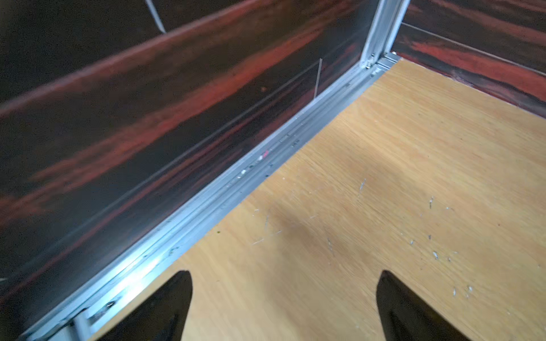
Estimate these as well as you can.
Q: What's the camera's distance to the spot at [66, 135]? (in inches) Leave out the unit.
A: 5.8
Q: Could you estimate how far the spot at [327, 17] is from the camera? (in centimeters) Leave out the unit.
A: 27.2
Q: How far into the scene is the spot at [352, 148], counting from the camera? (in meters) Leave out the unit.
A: 0.281
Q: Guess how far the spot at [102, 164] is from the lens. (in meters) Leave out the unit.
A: 0.175
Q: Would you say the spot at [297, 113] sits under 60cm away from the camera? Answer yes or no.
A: Yes
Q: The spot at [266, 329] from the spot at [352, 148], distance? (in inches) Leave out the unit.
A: 9.1
